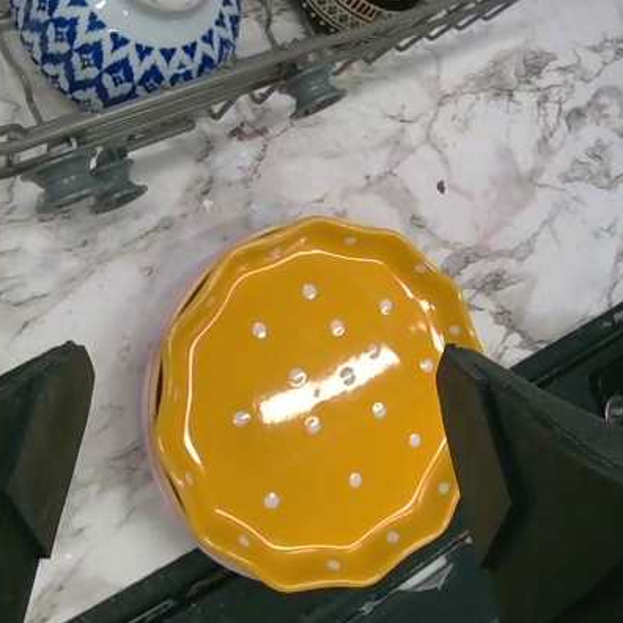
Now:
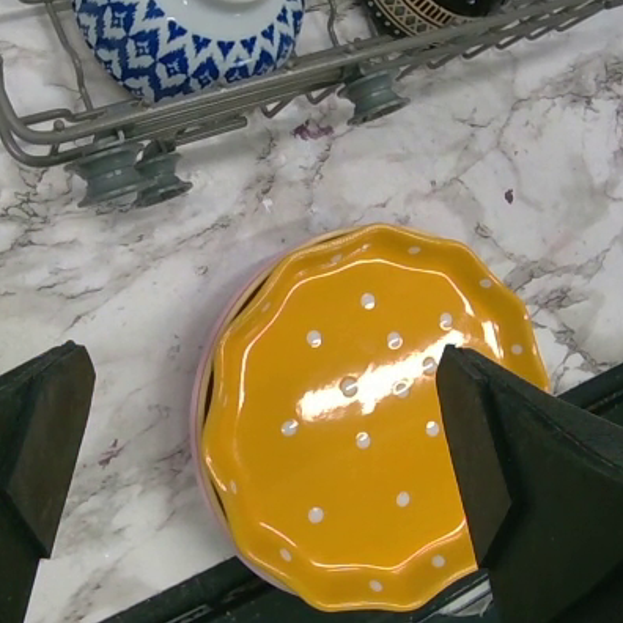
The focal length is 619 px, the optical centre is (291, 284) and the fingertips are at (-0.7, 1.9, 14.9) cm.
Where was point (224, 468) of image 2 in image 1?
[178, 461]
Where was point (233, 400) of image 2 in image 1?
[183, 394]
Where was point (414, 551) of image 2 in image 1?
[369, 529]
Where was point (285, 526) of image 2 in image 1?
[242, 512]
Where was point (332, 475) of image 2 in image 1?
[285, 462]
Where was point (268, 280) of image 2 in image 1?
[211, 276]
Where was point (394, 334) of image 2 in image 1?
[336, 322]
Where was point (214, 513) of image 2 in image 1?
[172, 507]
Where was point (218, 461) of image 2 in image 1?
[172, 455]
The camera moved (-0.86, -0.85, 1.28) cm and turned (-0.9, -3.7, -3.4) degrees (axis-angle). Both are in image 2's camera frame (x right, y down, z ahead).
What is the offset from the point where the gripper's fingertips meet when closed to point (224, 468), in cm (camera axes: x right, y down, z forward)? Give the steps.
In image 1: (178, 461)
Lens distortion: small
Corrected for the turn = (178, 461) rotated by (0.9, 3.7, 3.4) degrees = (209, 443)
Disparity in y = 443 - 468 = -25 px
Pixels from centre = 443 - 284 = 159 px
Depth = (focal length * move down - pixels from centre * move ahead) / disparity = (619 * (-0.85) - 159 * 1.28) / (-25) = (-526.15 - 203.52) / (-25) = -729.67 / (-25) = 29.2 cm
Right of the camera = (x - centre x) * depth / focal length = (224 - 291) * 29.2 / 619 = -3.2 cm
Down from the camera = (y - centre y) * depth / focal length = (468 - 284) * 29.2 / 619 = 8.7 cm
Offset = (right, down, depth) - fingertips = (-3.2, 8.7, 29.2) - (-0.7, 1.9, 14.9) = (-2.5, 6.8, 14.3) cm
Would closing now pinch that exact spot? no
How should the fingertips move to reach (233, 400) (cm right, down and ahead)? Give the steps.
In image 1: (183, 394)
Lens distortion: small
Corrected for the turn = (183, 394) rotated by (0.9, 3.7, 3.4) degrees = (218, 378)
Disparity in y = 378 - 400 = -22 px
Pixels from centre = 378 - 284 = 94 px
Depth = (focal length * move down - pixels from centre * move ahead) / disparity = (619 * (-0.85) - 94 * 1.28) / (-22) = (-526.15 - 120.32) / (-22) = -646.47 / (-22) = 29.4 cm
Right of the camera = (x - centre x) * depth / focal length = (233 - 291) * 29.4 / 619 = -2.8 cm
Down from the camera = (y - centre y) * depth / focal length = (400 - 284) * 29.4 / 619 = 5.5 cm
Offset = (right, down, depth) - fingertips = (-2.8, 5.5, 29.4) - (-0.7, 1.9, 14.9) = (-2.1, 3.6, 14.5) cm
Would closing now pinch that exact spot? no
